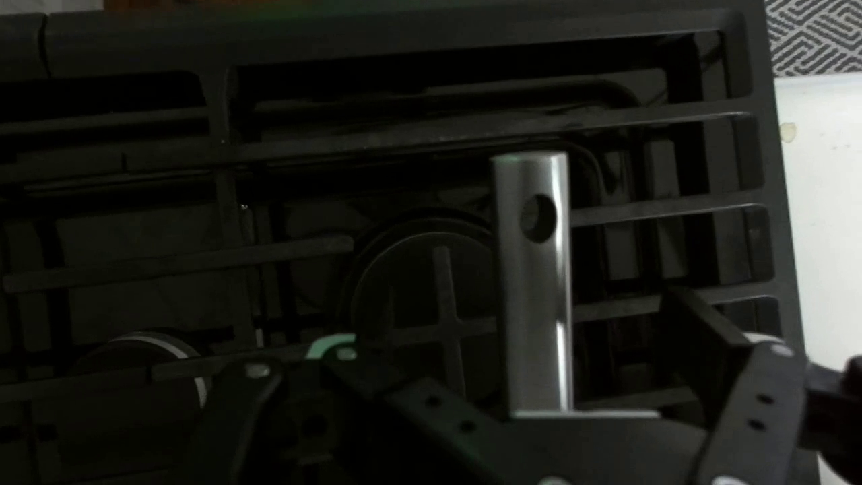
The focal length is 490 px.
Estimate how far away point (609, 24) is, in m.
0.266
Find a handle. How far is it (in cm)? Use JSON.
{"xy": [536, 296], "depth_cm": 15.4}
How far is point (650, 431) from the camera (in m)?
0.092
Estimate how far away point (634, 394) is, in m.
0.264
